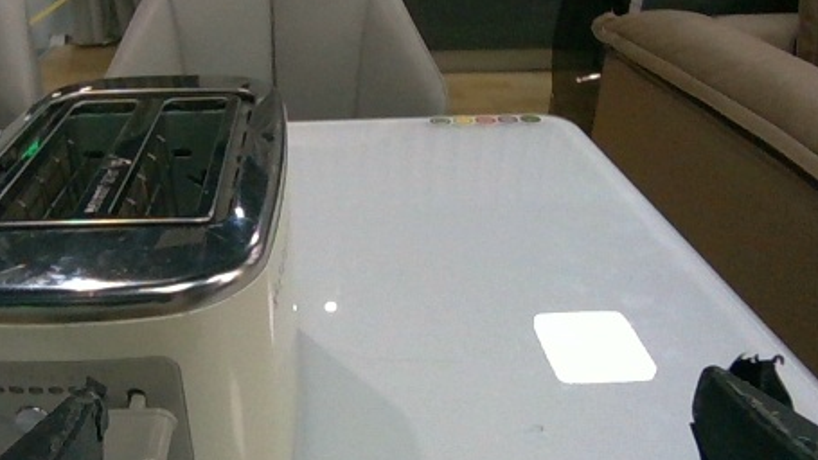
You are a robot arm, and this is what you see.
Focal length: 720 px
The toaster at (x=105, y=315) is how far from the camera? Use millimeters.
The estimated depth of the toaster at (x=105, y=315) from the camera is 250 millimeters.
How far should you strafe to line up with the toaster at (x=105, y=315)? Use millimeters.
The lateral move that lines the hand up with the toaster at (x=105, y=315) is 81 millimeters left.
